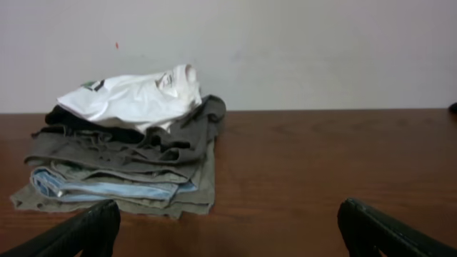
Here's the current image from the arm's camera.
gripper pushed 0.58 m where it points... still short of the white cloth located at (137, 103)? True or false?
False
Compute the lateral displacement of the white cloth from the center of the fingertips. Use m.
0.149 m left
